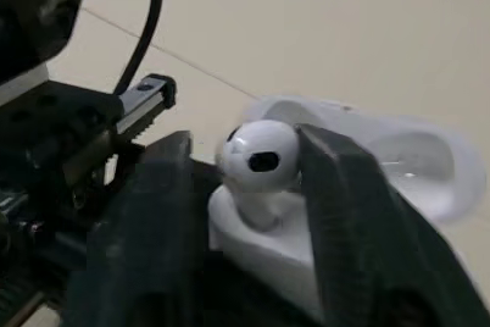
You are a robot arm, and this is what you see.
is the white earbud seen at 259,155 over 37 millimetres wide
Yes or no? No.
